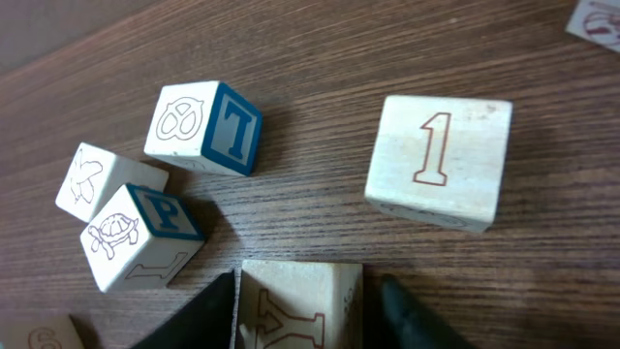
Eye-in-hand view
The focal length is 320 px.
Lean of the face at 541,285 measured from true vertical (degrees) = 90
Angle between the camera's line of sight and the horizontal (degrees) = 62
